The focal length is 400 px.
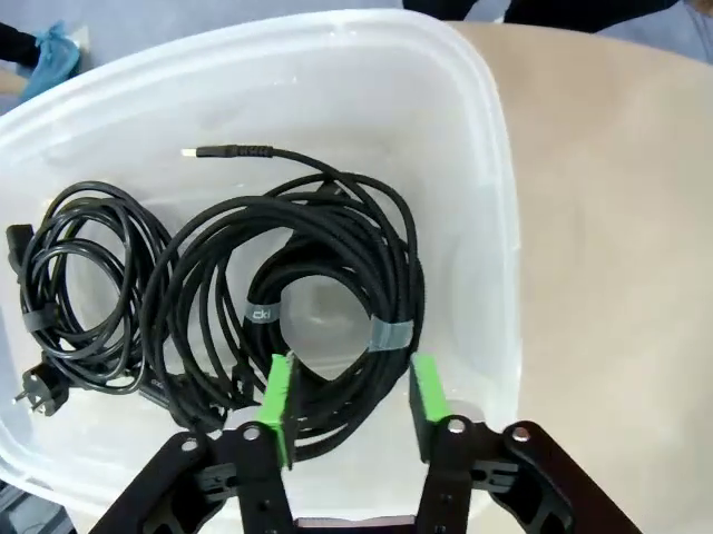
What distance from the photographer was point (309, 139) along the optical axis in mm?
221

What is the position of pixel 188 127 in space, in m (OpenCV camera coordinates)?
(-0.089, -0.079, 0.193)

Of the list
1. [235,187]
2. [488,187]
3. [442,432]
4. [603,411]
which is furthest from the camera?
[603,411]

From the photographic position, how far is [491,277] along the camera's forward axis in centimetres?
13.7

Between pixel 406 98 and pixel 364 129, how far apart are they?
0.054m

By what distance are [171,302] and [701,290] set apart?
378mm

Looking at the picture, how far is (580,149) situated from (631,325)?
13.1cm

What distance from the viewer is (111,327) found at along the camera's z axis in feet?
0.665

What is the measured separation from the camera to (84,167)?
0.218m

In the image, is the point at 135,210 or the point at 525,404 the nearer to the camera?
the point at 135,210

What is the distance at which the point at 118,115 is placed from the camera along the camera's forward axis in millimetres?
159

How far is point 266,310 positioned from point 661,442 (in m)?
0.341

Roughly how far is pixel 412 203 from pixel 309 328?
0.321 feet

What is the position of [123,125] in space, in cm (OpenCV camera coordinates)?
(-11.9, -7.7, 17.3)

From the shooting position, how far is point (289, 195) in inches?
8.08

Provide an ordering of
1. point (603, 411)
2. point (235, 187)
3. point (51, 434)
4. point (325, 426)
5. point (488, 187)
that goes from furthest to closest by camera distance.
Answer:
point (51, 434), point (603, 411), point (235, 187), point (325, 426), point (488, 187)

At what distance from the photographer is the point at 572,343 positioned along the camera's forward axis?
24.9 cm

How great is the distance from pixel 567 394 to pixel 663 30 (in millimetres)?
1495

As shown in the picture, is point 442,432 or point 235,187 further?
point 235,187

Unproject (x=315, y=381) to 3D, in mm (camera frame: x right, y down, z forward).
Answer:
(-22, 60, 222)

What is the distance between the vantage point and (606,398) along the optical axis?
0.254 metres

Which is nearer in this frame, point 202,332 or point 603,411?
point 202,332

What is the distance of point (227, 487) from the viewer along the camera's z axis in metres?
0.099
